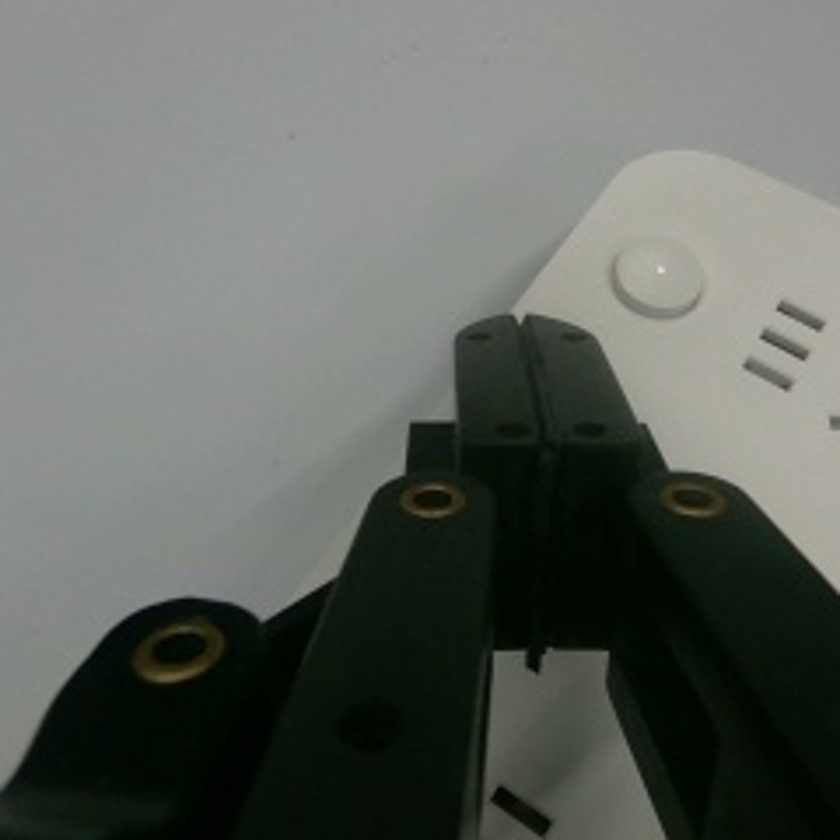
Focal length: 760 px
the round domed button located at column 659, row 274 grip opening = 14 millimeters.
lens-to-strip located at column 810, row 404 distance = 114 millimeters.
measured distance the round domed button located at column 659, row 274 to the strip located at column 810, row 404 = 31 millimeters.
